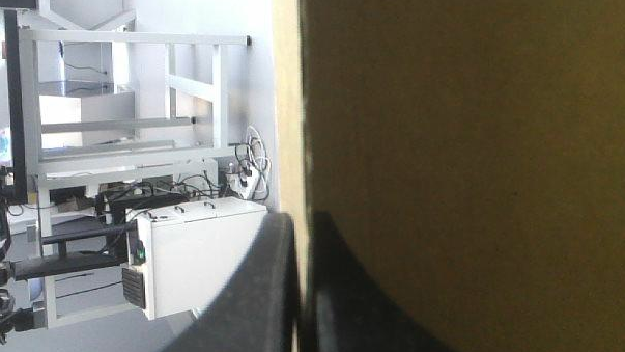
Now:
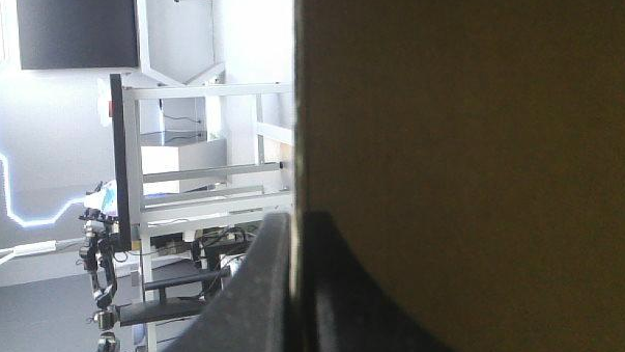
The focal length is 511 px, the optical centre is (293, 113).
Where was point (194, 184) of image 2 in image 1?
[98, 137]
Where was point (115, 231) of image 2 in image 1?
[9, 182]
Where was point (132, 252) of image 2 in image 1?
[28, 205]
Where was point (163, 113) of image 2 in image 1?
[64, 61]
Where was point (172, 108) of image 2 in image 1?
[75, 56]
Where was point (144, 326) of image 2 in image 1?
[42, 281]
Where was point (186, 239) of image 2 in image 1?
[89, 194]
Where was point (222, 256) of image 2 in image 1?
[128, 211]
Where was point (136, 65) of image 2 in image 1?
[34, 7]
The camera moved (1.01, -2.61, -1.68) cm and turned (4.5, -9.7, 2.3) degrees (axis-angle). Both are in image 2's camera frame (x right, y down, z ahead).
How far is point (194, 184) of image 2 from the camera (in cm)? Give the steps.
In image 1: (98, 137)
Lens distortion: small
Corrected for the turn = (98, 137) rotated by (-4.5, 9.7, -2.3) degrees = (193, 181)
Disparity in y = 181 - 184 = -3 px, too small to triangulate
Depth by eye ~ 360.5 cm
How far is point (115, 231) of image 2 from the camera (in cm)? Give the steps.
In image 1: (9, 182)
Lens distortion: small
Corrected for the turn = (9, 182) rotated by (-4.5, 9.7, -2.3) degrees = (114, 226)
Disparity in y = 226 - 231 = -5 px, too small to triangulate
Depth by eye ~ 272.9 cm
